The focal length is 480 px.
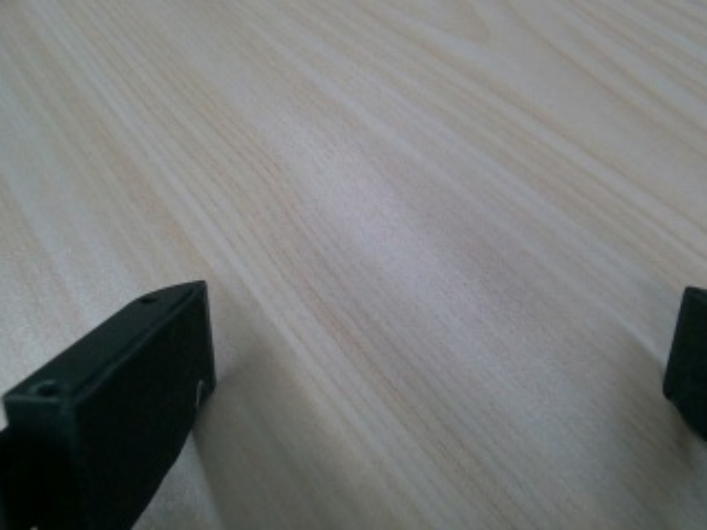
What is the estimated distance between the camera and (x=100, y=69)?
148 mm

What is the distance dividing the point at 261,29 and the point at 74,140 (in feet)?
0.21

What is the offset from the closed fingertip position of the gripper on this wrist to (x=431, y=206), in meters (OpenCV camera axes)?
(0.002, -0.021, 0.006)

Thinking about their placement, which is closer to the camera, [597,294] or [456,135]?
[597,294]

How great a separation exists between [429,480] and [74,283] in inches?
3.52

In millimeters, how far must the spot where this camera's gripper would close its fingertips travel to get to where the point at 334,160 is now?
43

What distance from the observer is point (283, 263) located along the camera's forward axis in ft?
0.37

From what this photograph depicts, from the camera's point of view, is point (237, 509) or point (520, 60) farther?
point (520, 60)

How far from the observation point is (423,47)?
0.470 ft

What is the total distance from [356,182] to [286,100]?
0.115 feet

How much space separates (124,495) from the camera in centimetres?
6.3

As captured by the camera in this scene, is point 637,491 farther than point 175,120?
No

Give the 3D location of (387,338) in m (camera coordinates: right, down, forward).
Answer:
(0.008, 0.016, 0.102)

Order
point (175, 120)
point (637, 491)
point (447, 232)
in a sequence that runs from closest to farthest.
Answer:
1. point (637, 491)
2. point (447, 232)
3. point (175, 120)

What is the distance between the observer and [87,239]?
12.0cm

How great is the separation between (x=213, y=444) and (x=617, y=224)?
0.337 ft

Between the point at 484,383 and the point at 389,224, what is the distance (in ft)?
0.14

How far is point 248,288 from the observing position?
110 mm

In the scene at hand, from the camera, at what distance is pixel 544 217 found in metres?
0.11

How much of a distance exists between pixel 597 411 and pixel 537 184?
0.06 metres

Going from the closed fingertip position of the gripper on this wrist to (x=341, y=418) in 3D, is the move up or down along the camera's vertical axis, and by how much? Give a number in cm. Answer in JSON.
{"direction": "down", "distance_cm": 2.4}

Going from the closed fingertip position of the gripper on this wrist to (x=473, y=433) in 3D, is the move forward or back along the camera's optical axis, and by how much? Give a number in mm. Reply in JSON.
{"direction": "back", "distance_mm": 19}

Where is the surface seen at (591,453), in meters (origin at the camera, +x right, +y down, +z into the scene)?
(0.046, 0.036, 0.089)

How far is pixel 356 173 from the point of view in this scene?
4.85 inches

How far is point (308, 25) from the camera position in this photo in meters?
0.15

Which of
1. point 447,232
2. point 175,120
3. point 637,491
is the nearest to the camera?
point 637,491

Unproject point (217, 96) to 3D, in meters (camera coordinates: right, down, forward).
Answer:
(-0.038, -0.048, 0.139)
